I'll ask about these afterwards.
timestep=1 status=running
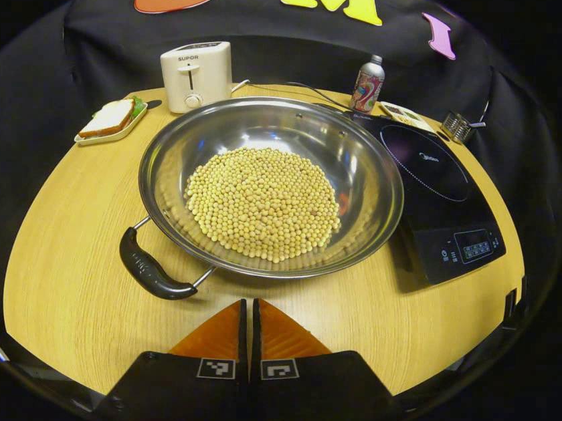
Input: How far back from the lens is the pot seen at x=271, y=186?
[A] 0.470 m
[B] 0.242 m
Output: [B] 0.242 m
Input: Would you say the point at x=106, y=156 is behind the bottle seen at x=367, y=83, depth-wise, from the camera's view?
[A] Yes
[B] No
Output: [B] No
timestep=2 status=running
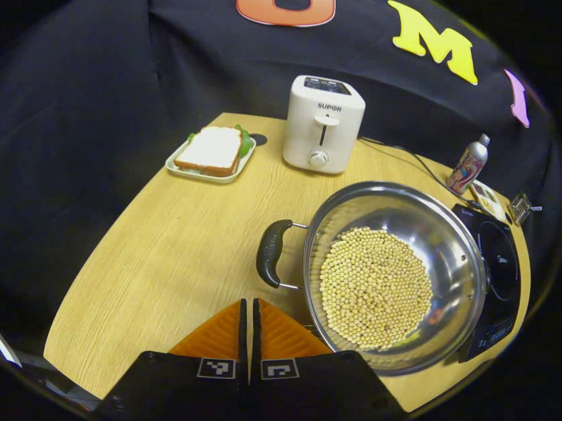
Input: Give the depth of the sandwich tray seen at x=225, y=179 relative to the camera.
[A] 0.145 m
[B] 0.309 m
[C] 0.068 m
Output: [B] 0.309 m
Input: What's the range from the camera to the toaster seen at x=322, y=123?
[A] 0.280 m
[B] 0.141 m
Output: [A] 0.280 m
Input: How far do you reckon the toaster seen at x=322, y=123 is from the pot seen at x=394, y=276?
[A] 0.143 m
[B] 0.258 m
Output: [B] 0.258 m
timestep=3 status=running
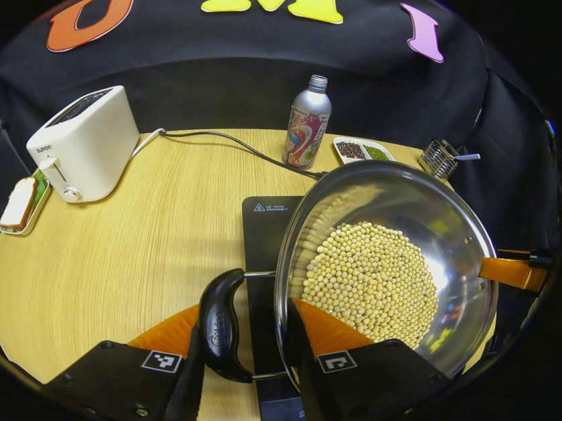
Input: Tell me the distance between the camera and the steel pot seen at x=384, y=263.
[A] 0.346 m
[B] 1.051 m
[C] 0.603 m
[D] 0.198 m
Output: [D] 0.198 m
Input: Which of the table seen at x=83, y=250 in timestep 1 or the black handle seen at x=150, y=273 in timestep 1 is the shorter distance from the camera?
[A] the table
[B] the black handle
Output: [B] the black handle
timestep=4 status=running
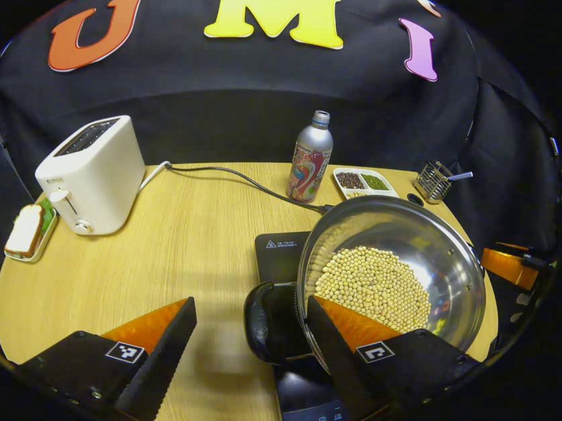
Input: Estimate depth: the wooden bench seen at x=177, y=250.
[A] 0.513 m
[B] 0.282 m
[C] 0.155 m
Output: [B] 0.282 m
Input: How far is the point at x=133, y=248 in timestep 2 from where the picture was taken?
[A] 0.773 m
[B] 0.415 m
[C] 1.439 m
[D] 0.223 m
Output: [D] 0.223 m
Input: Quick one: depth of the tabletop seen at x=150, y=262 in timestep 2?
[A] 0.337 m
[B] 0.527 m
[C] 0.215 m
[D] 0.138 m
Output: [C] 0.215 m
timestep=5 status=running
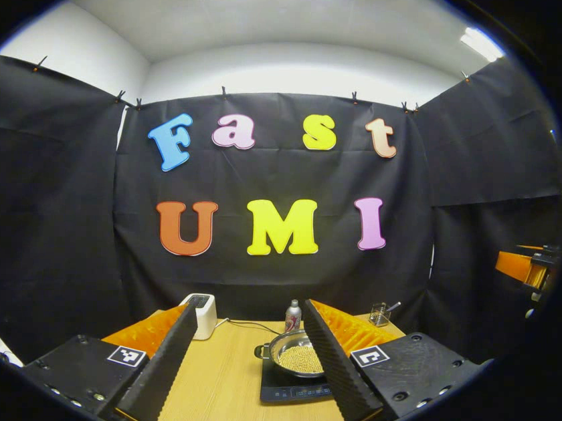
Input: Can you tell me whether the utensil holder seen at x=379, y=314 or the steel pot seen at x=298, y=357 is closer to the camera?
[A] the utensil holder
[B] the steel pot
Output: [B] the steel pot
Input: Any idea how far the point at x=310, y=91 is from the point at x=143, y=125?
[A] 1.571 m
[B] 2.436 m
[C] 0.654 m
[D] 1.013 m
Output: [D] 1.013 m
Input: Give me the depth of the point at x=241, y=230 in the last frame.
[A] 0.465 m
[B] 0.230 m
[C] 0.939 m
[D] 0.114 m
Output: [C] 0.939 m
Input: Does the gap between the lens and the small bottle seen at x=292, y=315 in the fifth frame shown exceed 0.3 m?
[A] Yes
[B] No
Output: [A] Yes
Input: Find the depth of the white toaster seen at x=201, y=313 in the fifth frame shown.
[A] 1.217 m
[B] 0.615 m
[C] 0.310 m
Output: [B] 0.615 m
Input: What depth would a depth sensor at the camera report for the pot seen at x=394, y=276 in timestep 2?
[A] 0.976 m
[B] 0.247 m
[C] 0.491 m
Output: [B] 0.247 m
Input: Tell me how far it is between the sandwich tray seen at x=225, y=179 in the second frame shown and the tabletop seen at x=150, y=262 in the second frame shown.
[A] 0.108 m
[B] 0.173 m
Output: [B] 0.173 m
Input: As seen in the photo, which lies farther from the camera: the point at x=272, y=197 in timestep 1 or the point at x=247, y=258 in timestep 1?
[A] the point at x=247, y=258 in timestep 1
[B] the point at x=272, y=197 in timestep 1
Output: [B] the point at x=272, y=197 in timestep 1
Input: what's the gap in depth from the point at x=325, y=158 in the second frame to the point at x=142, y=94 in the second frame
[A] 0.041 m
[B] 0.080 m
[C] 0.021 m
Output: [B] 0.080 m
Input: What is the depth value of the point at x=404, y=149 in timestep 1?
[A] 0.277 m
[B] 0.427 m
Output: [A] 0.277 m
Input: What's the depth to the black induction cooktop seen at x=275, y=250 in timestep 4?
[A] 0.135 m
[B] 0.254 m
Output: [B] 0.254 m
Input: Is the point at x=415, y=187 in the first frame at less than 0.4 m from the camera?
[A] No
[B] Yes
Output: [B] Yes
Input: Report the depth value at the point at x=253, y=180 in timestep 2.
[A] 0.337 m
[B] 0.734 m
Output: [A] 0.337 m
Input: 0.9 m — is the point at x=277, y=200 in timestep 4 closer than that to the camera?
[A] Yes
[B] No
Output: [A] Yes
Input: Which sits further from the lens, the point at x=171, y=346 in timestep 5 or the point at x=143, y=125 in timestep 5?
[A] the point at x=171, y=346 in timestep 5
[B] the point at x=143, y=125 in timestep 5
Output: [B] the point at x=143, y=125 in timestep 5
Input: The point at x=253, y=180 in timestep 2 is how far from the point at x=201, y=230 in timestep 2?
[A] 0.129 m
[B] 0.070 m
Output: [A] 0.129 m
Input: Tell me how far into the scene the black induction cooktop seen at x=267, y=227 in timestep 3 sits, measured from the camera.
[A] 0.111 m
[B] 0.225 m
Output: [B] 0.225 m
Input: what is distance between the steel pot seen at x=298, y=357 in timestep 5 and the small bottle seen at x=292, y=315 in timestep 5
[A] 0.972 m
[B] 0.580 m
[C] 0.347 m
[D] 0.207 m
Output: [D] 0.207 m
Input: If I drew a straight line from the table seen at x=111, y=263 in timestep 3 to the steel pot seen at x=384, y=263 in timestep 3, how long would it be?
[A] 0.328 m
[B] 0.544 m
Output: [A] 0.328 m
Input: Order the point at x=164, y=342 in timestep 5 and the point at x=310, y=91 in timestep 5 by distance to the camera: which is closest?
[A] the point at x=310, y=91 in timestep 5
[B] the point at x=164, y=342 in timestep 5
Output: [B] the point at x=164, y=342 in timestep 5
